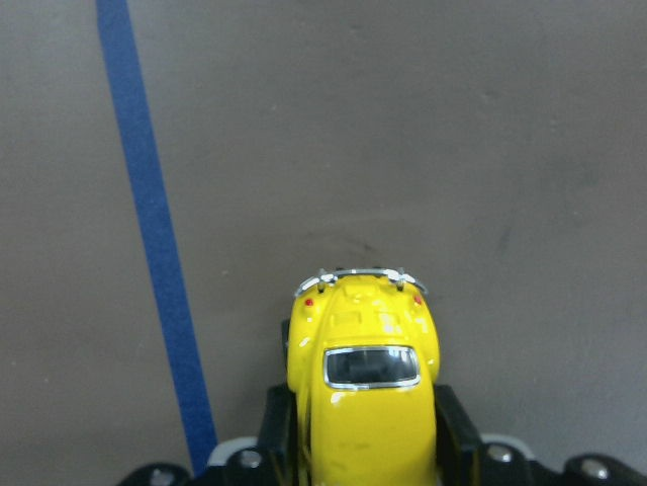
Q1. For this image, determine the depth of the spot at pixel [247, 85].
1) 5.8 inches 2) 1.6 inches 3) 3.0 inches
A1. 1)

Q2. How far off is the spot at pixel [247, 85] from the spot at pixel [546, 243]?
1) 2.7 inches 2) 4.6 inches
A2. 2)

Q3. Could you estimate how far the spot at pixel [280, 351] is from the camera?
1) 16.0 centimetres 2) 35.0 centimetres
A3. 1)

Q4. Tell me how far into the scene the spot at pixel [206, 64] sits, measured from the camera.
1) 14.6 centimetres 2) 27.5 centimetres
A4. 1)

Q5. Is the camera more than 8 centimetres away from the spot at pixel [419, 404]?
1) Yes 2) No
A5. 1)

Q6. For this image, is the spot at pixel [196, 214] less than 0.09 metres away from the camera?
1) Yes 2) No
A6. 2)

